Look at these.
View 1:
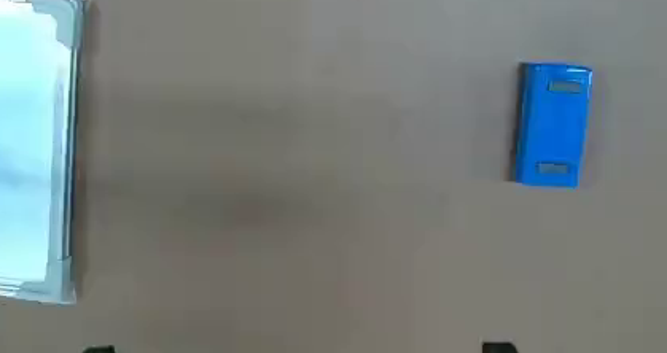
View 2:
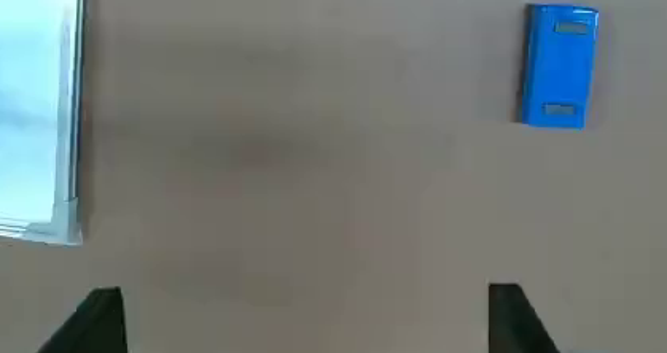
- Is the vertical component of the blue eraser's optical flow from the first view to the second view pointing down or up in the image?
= up
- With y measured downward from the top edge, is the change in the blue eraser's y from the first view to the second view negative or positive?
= negative
